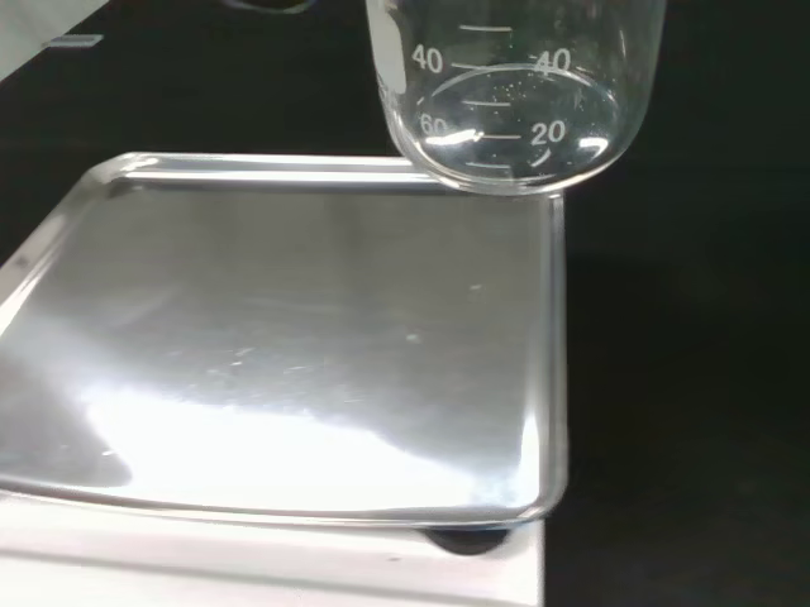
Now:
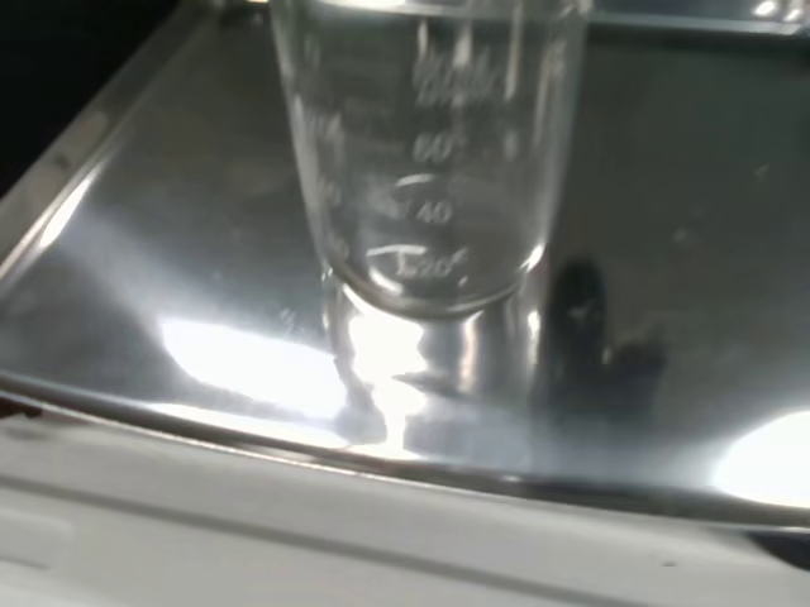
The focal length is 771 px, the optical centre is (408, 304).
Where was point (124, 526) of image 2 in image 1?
[12, 568]
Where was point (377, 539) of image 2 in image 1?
[188, 561]
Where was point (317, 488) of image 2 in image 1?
[149, 531]
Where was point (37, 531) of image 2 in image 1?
out of view
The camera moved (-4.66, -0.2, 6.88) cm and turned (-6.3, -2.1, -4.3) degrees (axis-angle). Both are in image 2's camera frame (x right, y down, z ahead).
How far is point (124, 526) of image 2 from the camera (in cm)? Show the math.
In image 1: (12, 568)
Lens distortion: small
Without the rotation = (12, 568) rotated by (6.3, 2.1, 4.3) degrees = (43, 445)
Parallax in x = 43 − 124 = -81 px
Pixels from centre = 43 − 408 = -365 px
Depth = (focal length × move right − pixels from centre × move ahead) ÷ parallax = (771 × (-4.66) − (-365) × 6.88) ÷ (-81) = (-3592.86 − (-2511.2)) ÷ (-81) = -1081.66 ÷ (-81) = 13.4 cm
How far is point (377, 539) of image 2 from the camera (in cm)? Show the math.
In image 1: (188, 561)
Lens distortion: small
Without the rotation = (188, 561) rotated by (6.3, 2.1, 4.3) degrees = (209, 453)
Parallax in x = 209 − 377 = -168 px
Pixels from centre = 209 − 408 = -199 px
Depth = (focal length × move right − pixels from centre × move ahead) ÷ parallax = (771 × (-4.66) − (-199) × 6.88) ÷ (-168) = (-3592.86 − (-1369.12)) ÷ (-168) = -2223.74 ÷ (-168) = 13.2 cm
